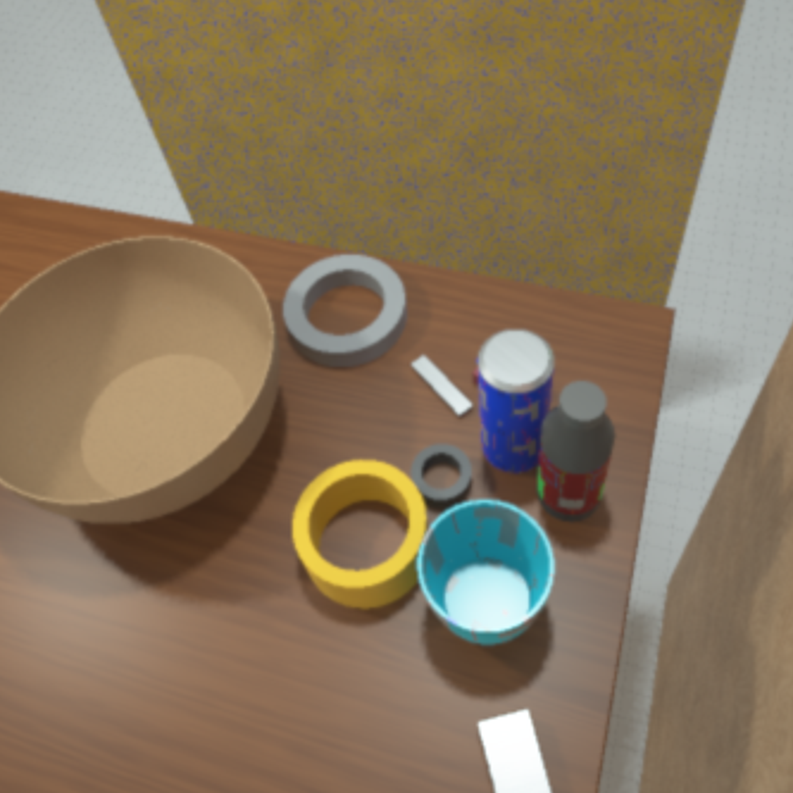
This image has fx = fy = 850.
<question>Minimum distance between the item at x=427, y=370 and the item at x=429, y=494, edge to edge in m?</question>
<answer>0.03 m</answer>
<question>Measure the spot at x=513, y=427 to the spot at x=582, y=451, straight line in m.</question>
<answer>0.07 m</answer>
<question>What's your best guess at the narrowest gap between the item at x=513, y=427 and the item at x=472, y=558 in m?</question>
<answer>0.06 m</answer>
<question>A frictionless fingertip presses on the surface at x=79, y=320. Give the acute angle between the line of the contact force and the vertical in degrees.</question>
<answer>66°</answer>
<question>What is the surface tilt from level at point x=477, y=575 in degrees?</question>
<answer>1°</answer>
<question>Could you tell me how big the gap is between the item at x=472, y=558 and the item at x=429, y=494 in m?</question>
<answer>0.04 m</answer>
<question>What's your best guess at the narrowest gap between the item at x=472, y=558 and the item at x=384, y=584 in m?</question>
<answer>0.01 m</answer>
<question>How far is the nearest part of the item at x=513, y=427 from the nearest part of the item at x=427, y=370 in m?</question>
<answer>0.02 m</answer>
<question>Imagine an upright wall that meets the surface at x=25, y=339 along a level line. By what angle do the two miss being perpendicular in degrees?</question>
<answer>78°</answer>
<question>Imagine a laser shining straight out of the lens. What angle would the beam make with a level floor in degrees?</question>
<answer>59°</answer>
